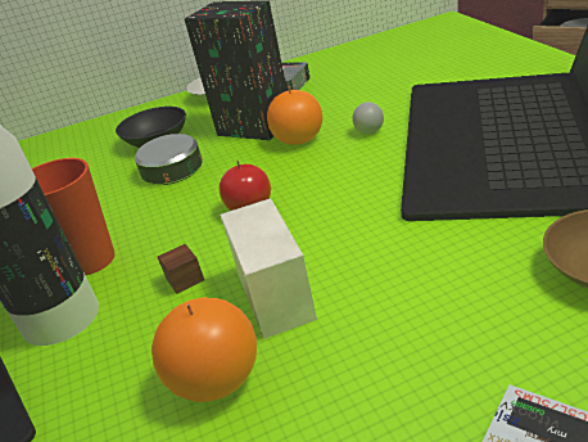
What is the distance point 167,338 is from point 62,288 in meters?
0.162

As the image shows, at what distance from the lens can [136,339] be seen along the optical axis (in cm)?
56.9

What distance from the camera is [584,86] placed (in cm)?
77.0

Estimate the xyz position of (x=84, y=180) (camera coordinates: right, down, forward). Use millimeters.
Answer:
(-211, -40, 621)

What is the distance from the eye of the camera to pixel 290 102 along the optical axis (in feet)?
2.602

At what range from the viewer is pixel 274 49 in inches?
32.98

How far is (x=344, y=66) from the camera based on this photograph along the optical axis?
1046 mm

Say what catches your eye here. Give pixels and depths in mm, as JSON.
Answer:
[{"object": "cup", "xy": [77, 211], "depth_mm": 624}, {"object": "box", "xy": [238, 64], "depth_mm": 810}, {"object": "laptop", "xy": [583, 109], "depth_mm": 751}]

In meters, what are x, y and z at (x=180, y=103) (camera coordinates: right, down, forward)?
(-0.190, -0.198, 1.034)

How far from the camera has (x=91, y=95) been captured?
102.7 centimetres

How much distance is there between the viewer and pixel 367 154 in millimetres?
778

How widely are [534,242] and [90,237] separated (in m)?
0.454

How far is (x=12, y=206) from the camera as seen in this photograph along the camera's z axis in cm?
51.2
